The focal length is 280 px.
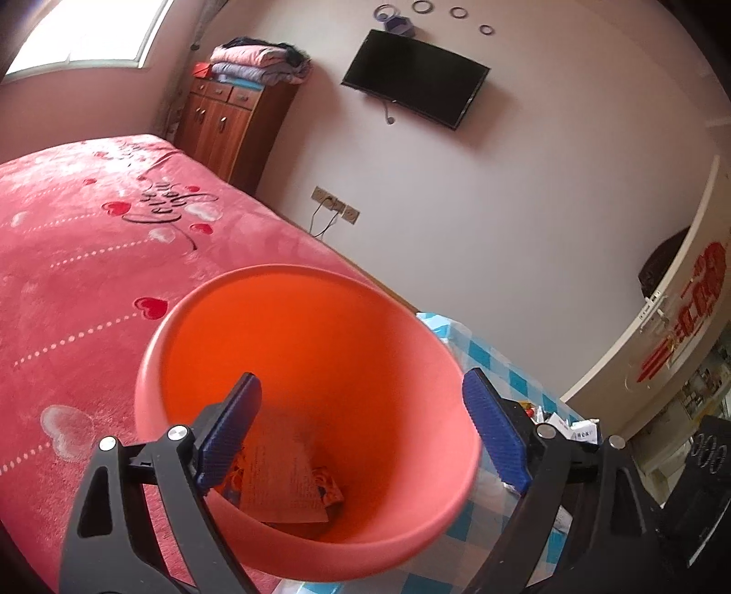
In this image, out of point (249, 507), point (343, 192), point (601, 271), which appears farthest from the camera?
point (343, 192)

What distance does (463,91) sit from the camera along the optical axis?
102.9cm

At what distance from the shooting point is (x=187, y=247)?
508 millimetres

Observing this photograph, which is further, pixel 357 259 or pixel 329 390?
pixel 357 259

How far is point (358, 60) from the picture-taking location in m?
1.159

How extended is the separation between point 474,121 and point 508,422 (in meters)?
1.520

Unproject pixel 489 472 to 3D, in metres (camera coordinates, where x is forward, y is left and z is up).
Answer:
(0.292, -0.171, -0.232)

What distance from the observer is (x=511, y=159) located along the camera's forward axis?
3.737ft

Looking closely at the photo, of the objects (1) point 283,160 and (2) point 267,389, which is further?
(1) point 283,160

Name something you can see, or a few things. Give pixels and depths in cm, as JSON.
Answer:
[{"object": "orange bin", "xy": [192, 320], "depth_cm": 14.9}]

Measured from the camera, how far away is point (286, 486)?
0.195 m

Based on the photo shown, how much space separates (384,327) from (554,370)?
5.525 ft

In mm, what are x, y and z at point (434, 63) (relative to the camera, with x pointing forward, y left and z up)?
(1020, -373, 1200)

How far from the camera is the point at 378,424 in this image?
234 mm

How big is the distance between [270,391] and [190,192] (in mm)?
724

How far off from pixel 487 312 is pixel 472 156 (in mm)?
855

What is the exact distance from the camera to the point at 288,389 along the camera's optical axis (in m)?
0.248

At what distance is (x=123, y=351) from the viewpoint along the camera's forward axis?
11.23 inches
